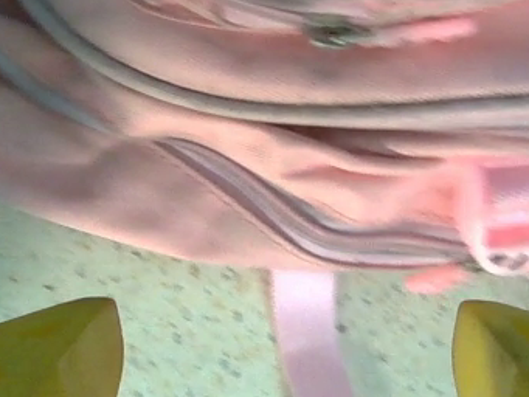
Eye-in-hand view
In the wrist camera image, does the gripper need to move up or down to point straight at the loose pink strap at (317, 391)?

Down

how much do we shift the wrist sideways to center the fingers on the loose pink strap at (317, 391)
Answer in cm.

1.3 cm to the right

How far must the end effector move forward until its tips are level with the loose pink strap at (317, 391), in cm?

About 9.7 cm

